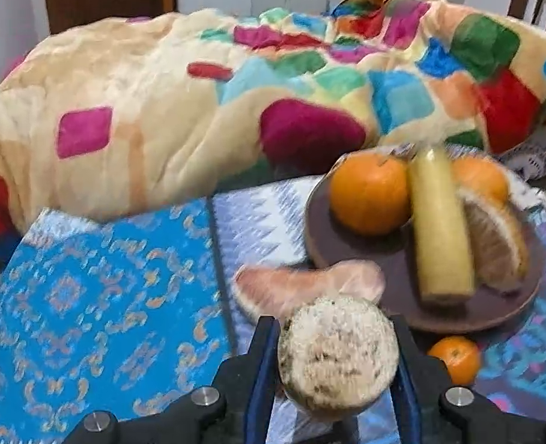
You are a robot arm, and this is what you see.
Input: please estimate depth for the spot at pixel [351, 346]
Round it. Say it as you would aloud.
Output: four inches
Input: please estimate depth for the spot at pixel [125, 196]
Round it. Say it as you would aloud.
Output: eighteen inches
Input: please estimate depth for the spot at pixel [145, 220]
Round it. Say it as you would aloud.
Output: twelve inches
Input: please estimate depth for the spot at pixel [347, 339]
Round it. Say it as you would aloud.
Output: four inches
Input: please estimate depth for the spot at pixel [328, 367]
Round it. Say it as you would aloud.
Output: four inches
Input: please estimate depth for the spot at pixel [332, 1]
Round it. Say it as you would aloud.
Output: sixty-eight inches
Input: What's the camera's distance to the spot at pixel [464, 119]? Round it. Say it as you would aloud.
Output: twenty-two inches
